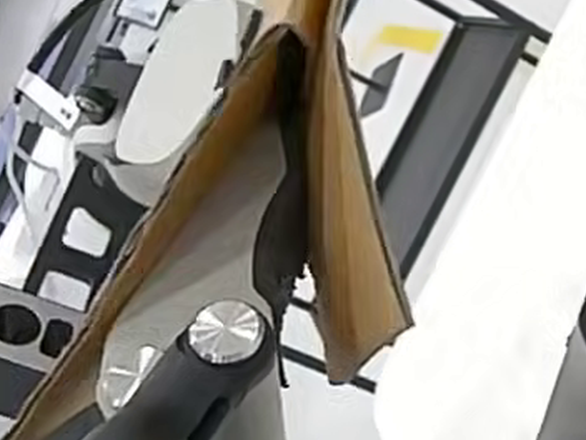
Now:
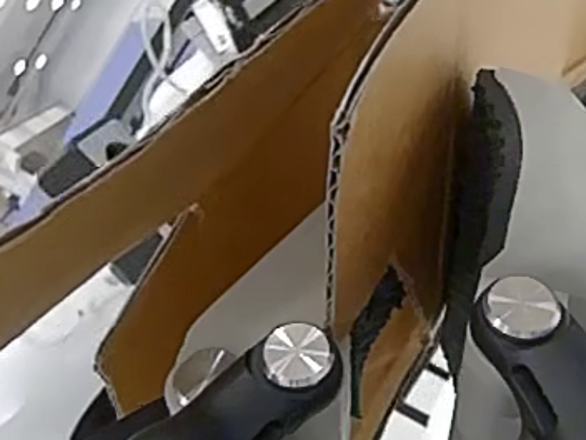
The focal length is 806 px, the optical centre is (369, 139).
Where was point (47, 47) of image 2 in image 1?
out of view
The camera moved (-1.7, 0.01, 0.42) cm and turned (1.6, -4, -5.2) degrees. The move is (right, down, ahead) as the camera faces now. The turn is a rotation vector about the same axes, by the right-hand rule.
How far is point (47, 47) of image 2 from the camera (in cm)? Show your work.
In image 1: out of view, so can't triangulate
Depth by eye ≈ 663.2 cm
